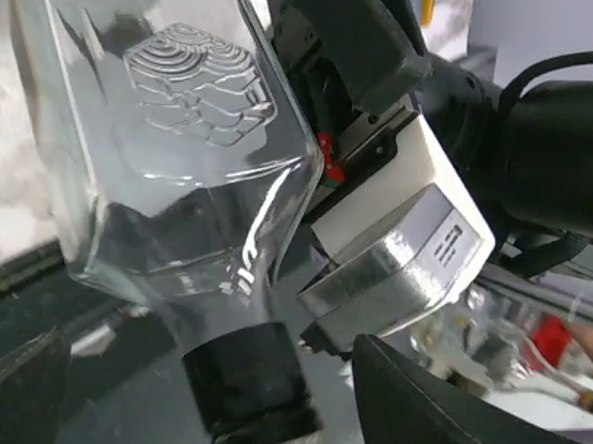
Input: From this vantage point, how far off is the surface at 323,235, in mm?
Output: Roughly 214 millimeters
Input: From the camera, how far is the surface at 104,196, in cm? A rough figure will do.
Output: Roughly 14 centimeters
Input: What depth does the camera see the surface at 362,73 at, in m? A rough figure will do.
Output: Roughly 0.17 meters
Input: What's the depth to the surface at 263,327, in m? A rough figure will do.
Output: Roughly 0.14 meters
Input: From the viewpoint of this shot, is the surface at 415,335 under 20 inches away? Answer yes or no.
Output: No
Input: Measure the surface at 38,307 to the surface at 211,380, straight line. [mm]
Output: Roughly 279 millimeters
